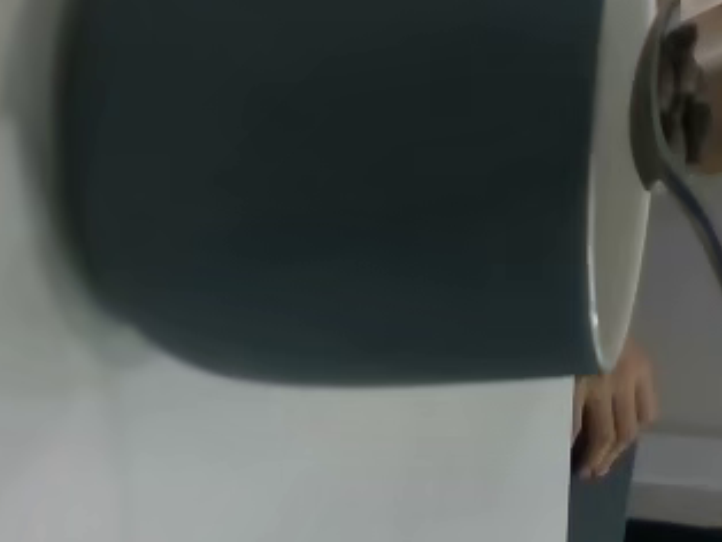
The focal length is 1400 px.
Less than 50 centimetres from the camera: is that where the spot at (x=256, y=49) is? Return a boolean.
true
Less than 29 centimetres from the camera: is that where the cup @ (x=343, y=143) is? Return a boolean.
true
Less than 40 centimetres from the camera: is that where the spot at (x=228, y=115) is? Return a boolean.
true
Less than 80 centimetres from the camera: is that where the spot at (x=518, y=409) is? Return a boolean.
true
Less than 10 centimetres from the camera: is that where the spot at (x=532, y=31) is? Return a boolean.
false
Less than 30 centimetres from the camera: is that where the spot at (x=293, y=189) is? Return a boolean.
true
